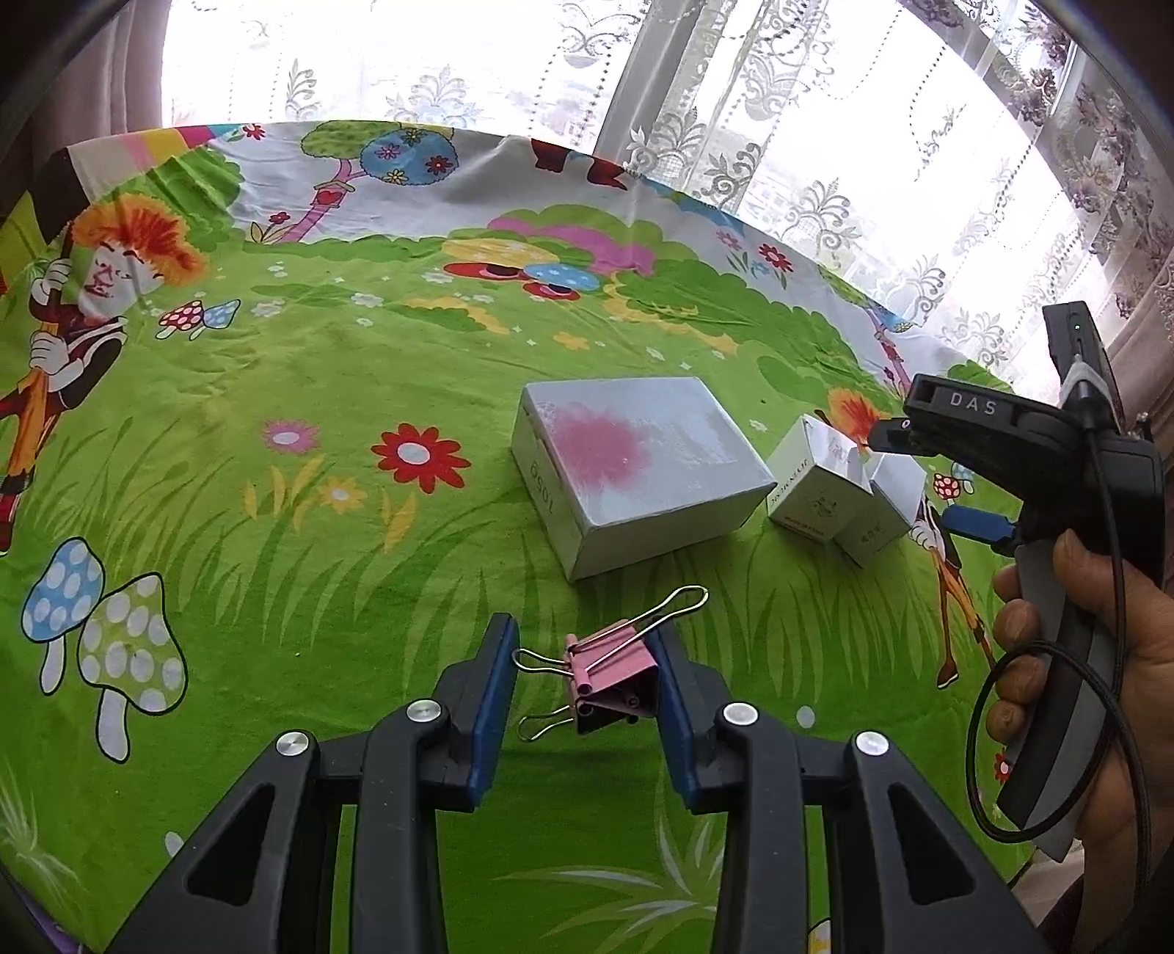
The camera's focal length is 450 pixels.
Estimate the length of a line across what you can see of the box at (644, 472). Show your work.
True size ≈ 7.1 cm
Endpoints: (614, 379), (670, 550)
Apparent size = sqrt((670 - 614)^2 + (550 - 379)^2) = 180 px
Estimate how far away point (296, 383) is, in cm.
17.4
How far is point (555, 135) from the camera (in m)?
0.389
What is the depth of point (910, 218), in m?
0.371
